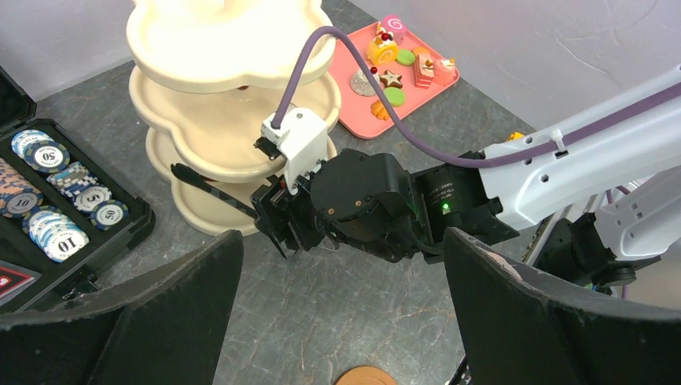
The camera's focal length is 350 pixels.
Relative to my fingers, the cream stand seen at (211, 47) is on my left.
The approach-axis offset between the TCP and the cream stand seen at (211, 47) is 8 inches.
